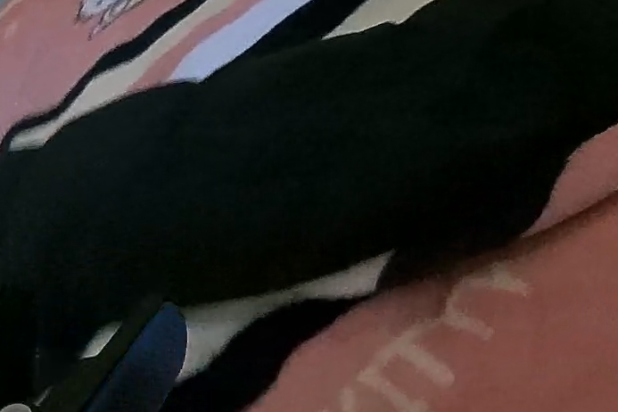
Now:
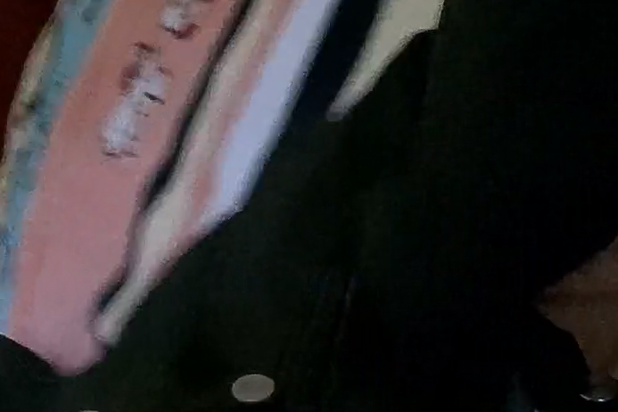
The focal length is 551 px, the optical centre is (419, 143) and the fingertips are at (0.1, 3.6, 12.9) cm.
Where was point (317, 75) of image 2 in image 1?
[283, 32]
